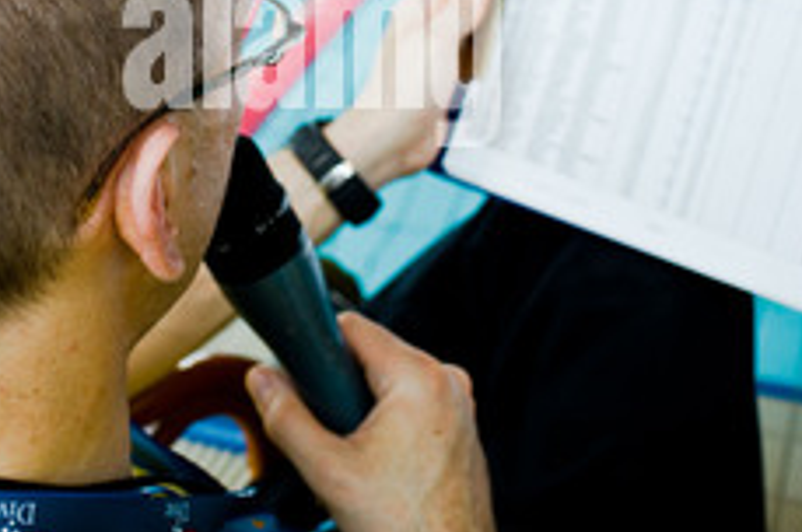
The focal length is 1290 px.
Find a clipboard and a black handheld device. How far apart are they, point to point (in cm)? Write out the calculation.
Clipboard: pixel (730, 82), depth ≈ 68.3 cm
Black handheld device: pixel (285, 292), depth ≈ 56.5 cm
Offset across the image ≈ 25.2 cm
Depth offset = 68.3 - 56.5 = 11.8 cm
Straight-line distance = √(offset across the image² + depth offset²) = √(25.2² + 11.8²) = 27.8 cm
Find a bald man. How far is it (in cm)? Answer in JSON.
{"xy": [89, 239], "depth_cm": 45.9}
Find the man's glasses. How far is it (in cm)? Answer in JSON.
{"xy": [250, 61], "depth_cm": 50.3}
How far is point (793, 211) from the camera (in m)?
0.667
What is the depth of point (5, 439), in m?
0.470
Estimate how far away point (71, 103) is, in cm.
43.5
